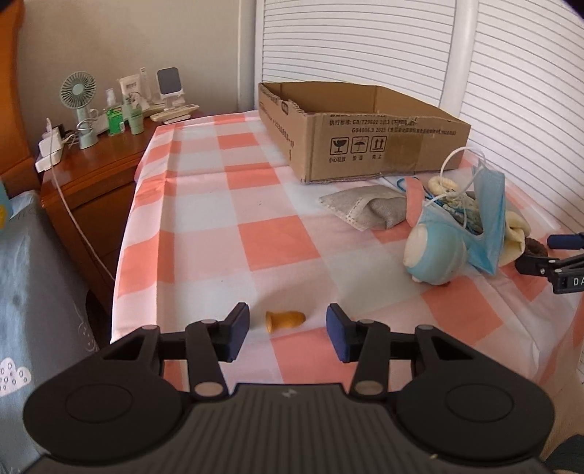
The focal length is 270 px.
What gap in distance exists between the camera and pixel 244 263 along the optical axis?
7.94 inches

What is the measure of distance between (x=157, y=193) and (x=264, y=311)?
181 mm

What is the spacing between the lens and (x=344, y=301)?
180mm

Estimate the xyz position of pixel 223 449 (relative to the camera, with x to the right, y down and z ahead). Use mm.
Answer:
(-13, 39, 40)

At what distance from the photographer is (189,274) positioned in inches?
7.48

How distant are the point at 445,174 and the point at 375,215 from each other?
0.199m

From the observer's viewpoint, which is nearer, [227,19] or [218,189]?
[218,189]

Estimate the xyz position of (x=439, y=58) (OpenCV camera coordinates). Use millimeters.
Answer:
(347, -432, 449)

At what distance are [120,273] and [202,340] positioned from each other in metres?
0.153

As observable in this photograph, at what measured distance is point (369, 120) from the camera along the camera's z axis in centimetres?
24.9

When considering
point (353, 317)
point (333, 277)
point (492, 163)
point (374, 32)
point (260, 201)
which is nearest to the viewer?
point (353, 317)

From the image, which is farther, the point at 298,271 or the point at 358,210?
the point at 358,210

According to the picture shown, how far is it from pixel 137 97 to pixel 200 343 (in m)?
0.680

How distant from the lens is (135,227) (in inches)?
8.97

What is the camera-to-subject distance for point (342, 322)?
0.358 feet

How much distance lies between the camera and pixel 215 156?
13.11 inches

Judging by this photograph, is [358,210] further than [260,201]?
No

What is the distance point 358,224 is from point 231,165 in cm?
17.7

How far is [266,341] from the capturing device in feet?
0.511

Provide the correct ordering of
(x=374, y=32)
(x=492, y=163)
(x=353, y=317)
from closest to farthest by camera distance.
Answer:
(x=353, y=317)
(x=492, y=163)
(x=374, y=32)

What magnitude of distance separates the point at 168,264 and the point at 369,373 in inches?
6.72

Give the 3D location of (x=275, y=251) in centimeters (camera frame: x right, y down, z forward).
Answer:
(-1.1, 0.5, 21.3)

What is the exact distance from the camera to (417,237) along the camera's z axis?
0.172 meters
